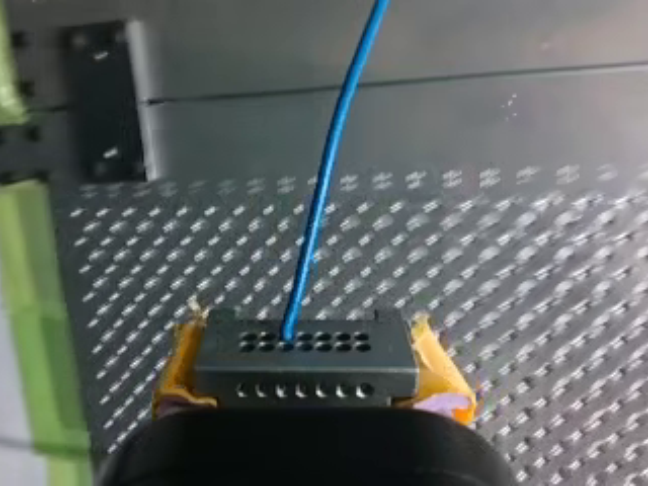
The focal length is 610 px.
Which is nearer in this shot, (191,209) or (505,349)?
(505,349)

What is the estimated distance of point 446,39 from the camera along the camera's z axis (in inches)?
13.35

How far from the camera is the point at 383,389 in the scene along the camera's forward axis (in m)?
0.11

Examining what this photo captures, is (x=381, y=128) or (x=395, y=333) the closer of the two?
(x=395, y=333)

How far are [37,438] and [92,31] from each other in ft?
1.01

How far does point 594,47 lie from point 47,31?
1.062 ft

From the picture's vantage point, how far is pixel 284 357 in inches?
4.32

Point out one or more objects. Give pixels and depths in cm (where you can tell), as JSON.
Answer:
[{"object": "blue cable", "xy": [327, 183]}, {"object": "connector", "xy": [306, 357], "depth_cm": 11.0}]

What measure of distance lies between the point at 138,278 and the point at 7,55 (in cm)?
17.0

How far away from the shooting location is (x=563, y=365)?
36.3 centimetres

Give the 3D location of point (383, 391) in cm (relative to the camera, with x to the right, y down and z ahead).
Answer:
(1.1, 2.6, 10.8)

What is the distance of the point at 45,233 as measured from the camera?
42.3 cm

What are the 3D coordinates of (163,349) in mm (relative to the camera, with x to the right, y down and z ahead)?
(-113, 75, 422)

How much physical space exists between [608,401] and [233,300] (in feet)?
0.77

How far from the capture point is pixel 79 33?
0.38 m

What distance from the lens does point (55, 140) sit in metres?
0.40

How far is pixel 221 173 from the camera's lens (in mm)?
384
